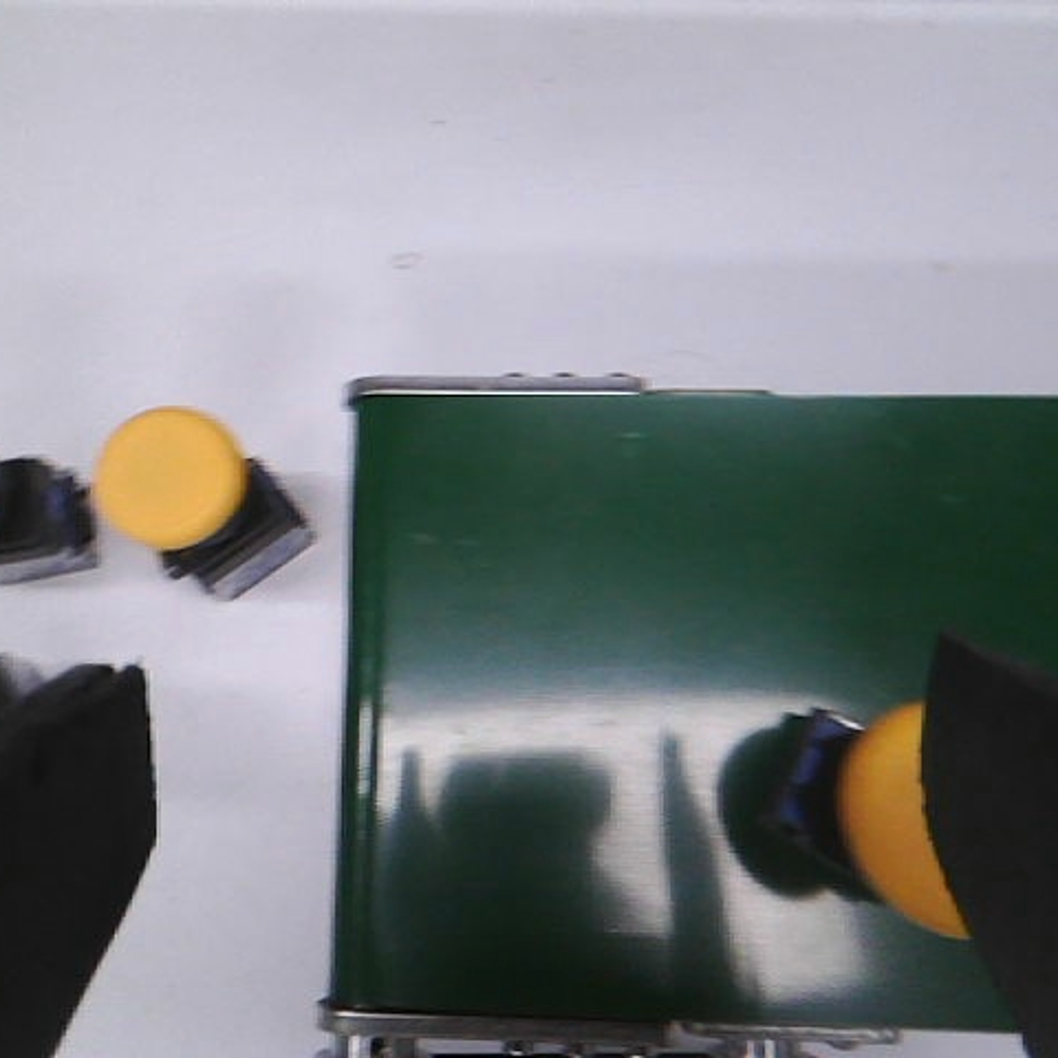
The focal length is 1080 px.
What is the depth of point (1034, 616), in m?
0.267
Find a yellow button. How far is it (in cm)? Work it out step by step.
Pixel: (168, 483)
Edge pixels: (118, 528), (221, 425)
Size in the image = sqrt((221 - 118)**2 + (528 - 425)**2) = 146 px
Physical size ~ 3.6 cm
Distance from the camera = focal length * physical size / size in the image = 1080 * 3.6 / 146 = 26.6 cm
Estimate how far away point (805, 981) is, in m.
0.246
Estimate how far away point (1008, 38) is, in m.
0.391
